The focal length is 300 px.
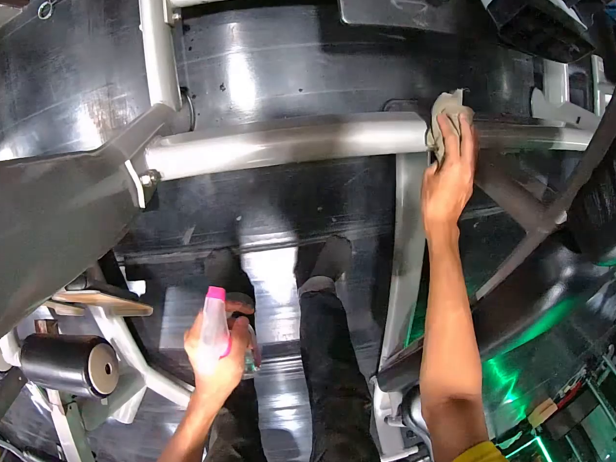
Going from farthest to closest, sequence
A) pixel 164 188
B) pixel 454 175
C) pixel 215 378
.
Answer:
pixel 164 188, pixel 454 175, pixel 215 378

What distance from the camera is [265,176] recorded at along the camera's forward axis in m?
0.764

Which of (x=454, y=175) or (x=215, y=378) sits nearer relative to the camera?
(x=215, y=378)

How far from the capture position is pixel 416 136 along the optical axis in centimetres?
43.1

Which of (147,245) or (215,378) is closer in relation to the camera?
(215,378)

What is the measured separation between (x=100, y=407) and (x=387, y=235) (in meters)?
1.004

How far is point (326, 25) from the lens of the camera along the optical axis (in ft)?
2.002

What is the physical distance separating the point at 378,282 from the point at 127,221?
79.2 cm

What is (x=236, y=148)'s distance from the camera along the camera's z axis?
36.7 centimetres

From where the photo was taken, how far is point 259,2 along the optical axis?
22.10 inches

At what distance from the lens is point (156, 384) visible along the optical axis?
963mm

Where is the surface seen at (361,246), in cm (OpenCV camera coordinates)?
(15.8, 4.7, 87.4)

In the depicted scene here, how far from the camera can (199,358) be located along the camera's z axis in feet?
0.871

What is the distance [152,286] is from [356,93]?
0.829m

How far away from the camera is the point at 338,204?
82.2cm

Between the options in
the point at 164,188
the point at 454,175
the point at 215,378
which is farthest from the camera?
the point at 164,188

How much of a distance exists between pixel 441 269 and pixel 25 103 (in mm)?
1107

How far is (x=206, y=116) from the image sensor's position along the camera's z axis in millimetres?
680

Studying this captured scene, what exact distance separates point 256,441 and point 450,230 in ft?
1.788

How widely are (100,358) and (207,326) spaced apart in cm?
31.7

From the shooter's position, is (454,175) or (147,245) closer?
(454,175)

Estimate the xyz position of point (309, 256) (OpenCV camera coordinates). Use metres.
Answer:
(0.004, 0.074, 0.878)

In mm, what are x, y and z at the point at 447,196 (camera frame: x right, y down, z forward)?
(186, -43, 363)
